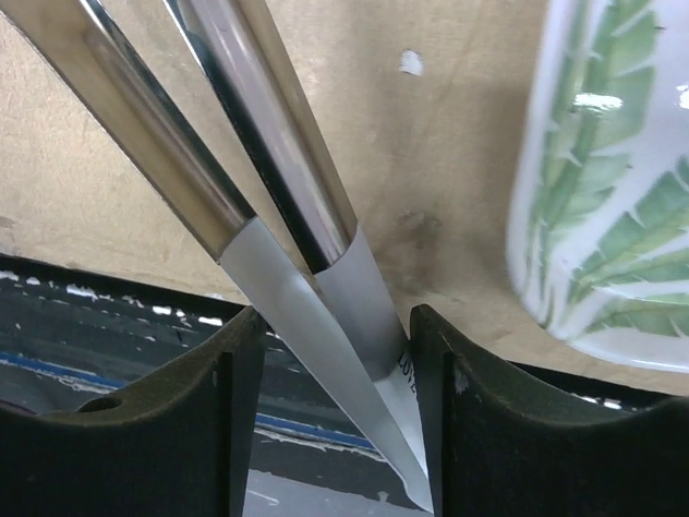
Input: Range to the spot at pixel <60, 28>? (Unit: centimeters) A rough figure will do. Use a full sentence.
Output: From the lens, the spot at pixel <60, 28> is about 8 cm away.
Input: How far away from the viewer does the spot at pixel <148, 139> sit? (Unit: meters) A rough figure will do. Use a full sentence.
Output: Seen from the camera, the spot at pixel <148, 139> lies at a depth of 0.09 m.
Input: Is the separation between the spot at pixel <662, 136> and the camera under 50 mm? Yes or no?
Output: no
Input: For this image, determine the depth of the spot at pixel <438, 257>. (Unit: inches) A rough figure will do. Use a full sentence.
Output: From where the picture was taken, the spot at pixel <438, 257> is about 6 in away.
